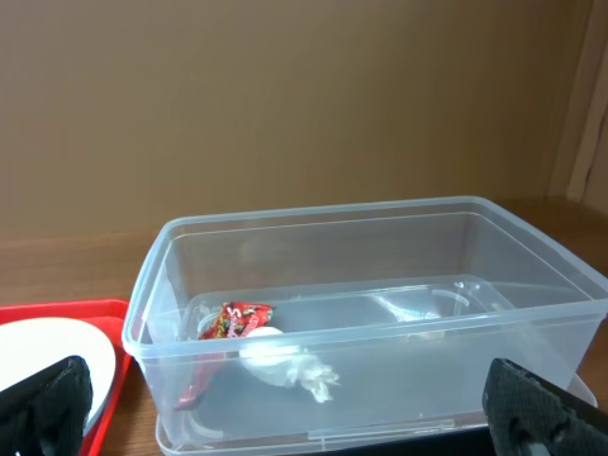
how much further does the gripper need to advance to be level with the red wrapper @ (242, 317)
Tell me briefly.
Looking down the gripper's axis, the fingertips are behind the red wrapper @ (242, 317) by 9.7 in.
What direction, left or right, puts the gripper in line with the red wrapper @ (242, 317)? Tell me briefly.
To line up with the red wrapper @ (242, 317), the gripper must shift left.
